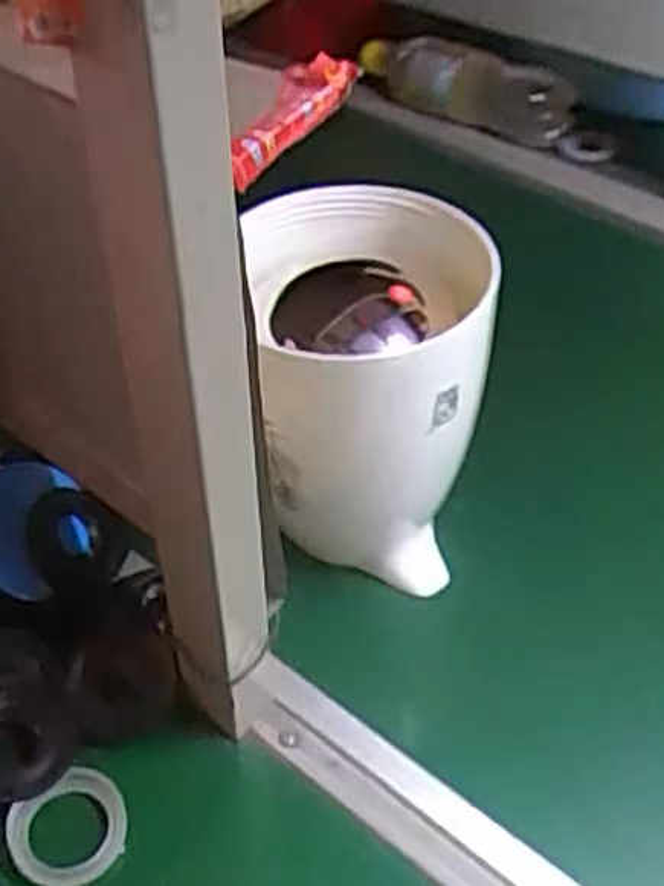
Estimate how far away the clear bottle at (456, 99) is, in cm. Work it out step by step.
Edge pixels: (359, 52), (573, 120)
Physical size ≈ 16.5 cm
Apparent size = √((573 - 359)² + (120 - 52)²) = 225 px
Focal length ≈ 1100 px
Distance from the camera = focal length · physical size / apparent size = 1100 · 16.5 / 225 = 80.7 cm
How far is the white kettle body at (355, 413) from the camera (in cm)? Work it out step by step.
Edge pixels: (390, 184), (390, 587)
Physical size ≈ 21.4 cm
Apparent size = 587 - 184 = 403 px
Distance from the camera = focal length · physical size / apparent size = 1100 · 21.4 / 403 = 58.4 cm
